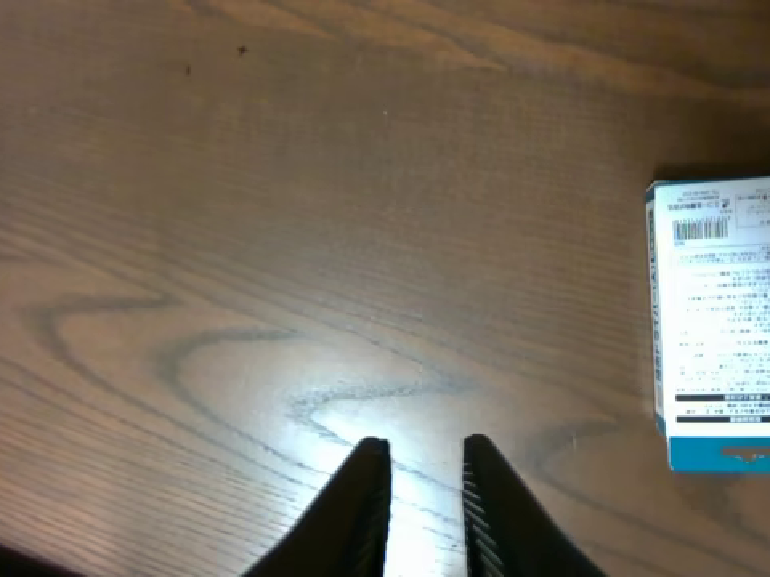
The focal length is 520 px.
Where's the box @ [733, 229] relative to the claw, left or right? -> right
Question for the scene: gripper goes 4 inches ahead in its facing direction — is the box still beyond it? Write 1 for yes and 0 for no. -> 1
